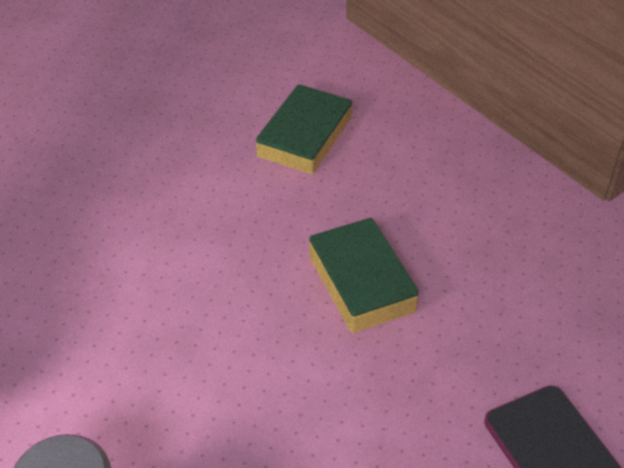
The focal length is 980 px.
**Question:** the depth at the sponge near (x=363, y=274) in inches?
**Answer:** 34.6

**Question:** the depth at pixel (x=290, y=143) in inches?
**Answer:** 39.6

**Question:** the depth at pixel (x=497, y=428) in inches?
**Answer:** 31.4

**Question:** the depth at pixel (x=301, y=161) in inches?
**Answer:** 39.4

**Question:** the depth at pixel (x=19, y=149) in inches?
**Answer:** 40.8

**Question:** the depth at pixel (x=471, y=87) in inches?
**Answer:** 42.1

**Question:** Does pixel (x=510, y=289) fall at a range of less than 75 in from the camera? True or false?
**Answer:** True

